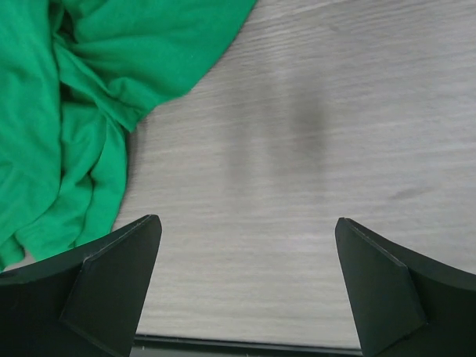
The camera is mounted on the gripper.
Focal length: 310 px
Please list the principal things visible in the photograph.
Green fabric, a wooden-looking surface and two dark gripper fingers
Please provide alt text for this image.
A robotic gripper is positioned above a pale wood-grain surface with crumpled green cloth at the upper left.
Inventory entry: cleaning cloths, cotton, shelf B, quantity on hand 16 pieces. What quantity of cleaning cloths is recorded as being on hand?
16 pieces
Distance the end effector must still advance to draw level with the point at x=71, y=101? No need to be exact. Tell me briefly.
5 inches ahead.
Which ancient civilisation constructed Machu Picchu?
The Inca civilisation
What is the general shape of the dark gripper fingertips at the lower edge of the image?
Tapered and angular
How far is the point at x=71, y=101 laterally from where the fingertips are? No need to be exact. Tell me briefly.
Around 5 inches to the left.
